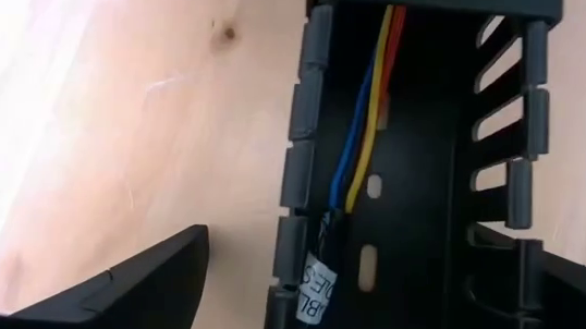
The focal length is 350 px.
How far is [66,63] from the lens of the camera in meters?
0.12

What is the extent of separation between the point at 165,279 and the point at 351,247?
0.06 meters

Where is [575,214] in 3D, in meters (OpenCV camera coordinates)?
(0.088, 0.015, 0.105)

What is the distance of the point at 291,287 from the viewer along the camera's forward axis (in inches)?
3.06

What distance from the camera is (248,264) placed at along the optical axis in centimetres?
11.0

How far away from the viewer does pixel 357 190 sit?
11.2 centimetres

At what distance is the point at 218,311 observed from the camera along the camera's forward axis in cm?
10.8

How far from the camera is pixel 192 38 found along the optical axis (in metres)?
0.12

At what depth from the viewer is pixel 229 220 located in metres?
0.11

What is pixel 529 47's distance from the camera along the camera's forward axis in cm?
8.4

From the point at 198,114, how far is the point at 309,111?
52 mm

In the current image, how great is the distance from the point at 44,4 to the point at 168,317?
11.6 cm

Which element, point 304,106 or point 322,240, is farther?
point 322,240

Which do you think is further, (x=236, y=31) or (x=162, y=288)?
(x=236, y=31)

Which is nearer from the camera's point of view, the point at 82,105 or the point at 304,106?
the point at 304,106

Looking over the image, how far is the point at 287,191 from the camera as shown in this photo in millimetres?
79

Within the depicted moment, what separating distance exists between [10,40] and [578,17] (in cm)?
19.2

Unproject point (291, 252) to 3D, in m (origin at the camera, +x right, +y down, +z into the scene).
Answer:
(0.000, 0.019, 0.077)

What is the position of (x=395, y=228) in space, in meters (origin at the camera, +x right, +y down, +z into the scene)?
(0.033, 0.020, 0.111)
